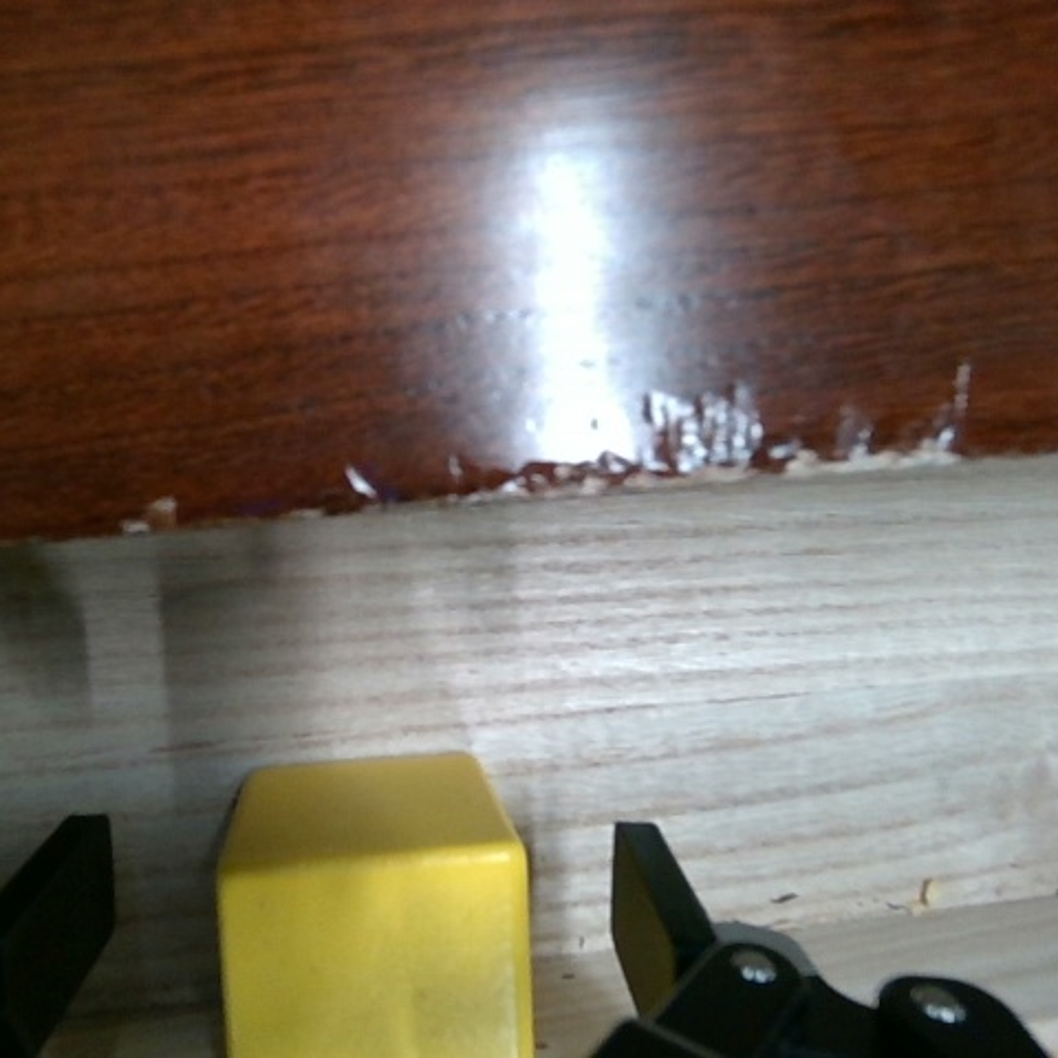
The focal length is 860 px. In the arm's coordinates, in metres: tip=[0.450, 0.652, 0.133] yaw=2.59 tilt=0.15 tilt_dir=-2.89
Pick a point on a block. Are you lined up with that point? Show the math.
Block: pixel (369, 904)
Where the gripper would land: (370, 842)
Error right in the image ≈ -0.002 m
Error up in the image ≈ 0.001 m
Image right, in the arm's axes = (cos(yaw), sin(yaw)) = (cos(2.59), sin(2.59)) = (-0.852, 0.524)
Image up, in the arm's axes = (-sin(yaw), cos(yaw)) = (-0.524, -0.852)
Move = error right · image right + error up · image up = -0.002 · (-0.852, 0.524) + 0.001 · (-0.524, -0.852) = (0.001, -0.002) m
New position = tip + move = (0.450, 0.652) + (0.001, -0.002) = (0.451, 0.650) m
Length of the move = √(0.001² + (-0.002)²) = 0.002 m
Lined up (within 0.02 m)? 0.002 < 0.02, so yes
